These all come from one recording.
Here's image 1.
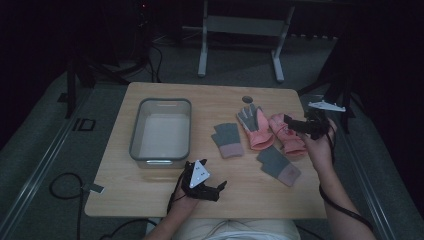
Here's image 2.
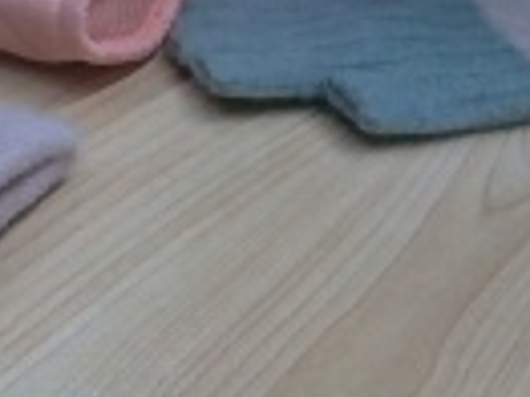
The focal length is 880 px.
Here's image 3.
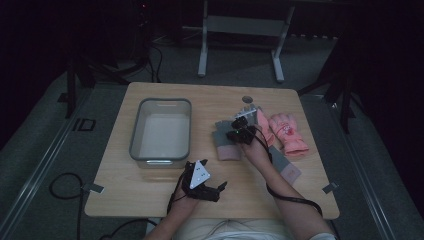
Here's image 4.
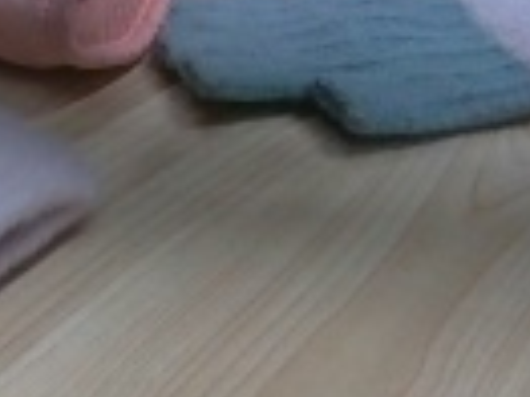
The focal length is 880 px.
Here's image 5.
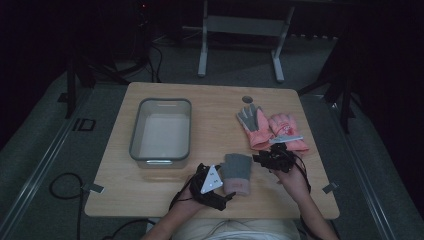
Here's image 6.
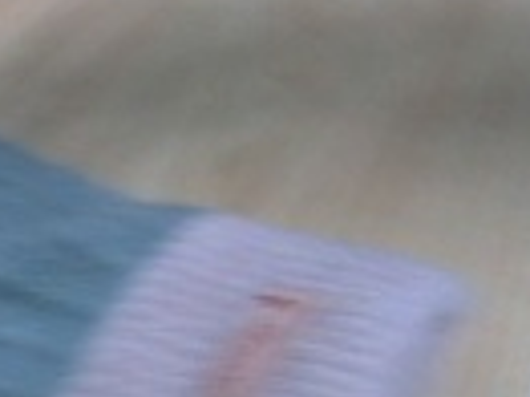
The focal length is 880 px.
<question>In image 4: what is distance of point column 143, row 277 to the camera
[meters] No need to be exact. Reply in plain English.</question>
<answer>I'd say 0.21 m.</answer>
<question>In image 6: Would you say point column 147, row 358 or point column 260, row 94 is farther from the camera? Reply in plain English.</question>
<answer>That's point column 260, row 94.</answer>
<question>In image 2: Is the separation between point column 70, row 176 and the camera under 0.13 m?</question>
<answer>no</answer>
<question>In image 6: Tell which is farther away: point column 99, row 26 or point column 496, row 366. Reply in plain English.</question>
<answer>Point column 99, row 26, I'd say.</answer>
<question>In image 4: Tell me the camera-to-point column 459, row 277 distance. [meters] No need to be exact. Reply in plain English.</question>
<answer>It's roughly 0.22 m from the lens.</answer>
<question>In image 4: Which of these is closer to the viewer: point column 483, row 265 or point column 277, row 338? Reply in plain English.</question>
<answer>Point column 277, row 338 is in front.</answer>
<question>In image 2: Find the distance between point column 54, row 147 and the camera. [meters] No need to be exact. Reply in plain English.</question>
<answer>It's 0.23 m away.</answer>
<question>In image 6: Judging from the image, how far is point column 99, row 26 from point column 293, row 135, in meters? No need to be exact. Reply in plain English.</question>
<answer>Around 0.09 m, point to point.</answer>
